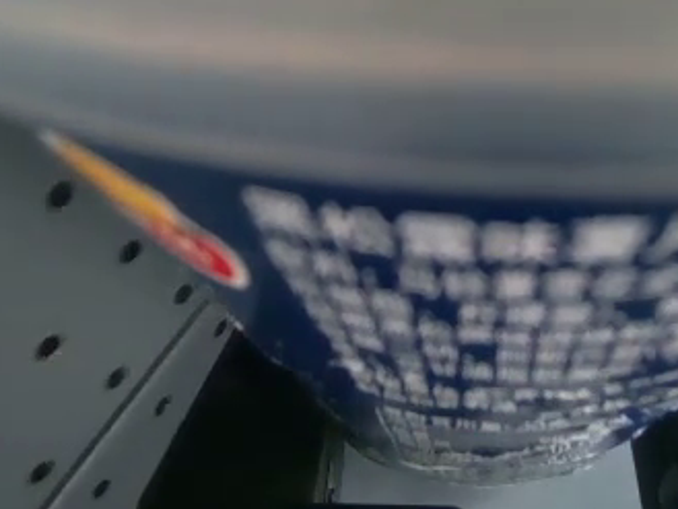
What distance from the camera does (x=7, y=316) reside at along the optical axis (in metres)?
0.134

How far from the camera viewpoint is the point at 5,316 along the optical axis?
0.134m

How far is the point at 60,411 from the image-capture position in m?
0.159

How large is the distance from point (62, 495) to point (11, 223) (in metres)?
0.081

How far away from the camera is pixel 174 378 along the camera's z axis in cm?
18.8

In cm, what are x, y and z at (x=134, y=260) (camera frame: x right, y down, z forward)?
(-4.4, 0.1, 15.4)

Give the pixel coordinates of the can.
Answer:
(487,318)

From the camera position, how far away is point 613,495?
0.640ft

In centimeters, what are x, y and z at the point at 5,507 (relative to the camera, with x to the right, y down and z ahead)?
(-7.2, 5.5, 16.0)

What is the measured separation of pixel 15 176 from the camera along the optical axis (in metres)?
0.121

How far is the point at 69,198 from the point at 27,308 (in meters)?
0.023

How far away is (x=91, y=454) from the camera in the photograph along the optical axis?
0.574 ft

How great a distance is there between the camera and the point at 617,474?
7.78 inches
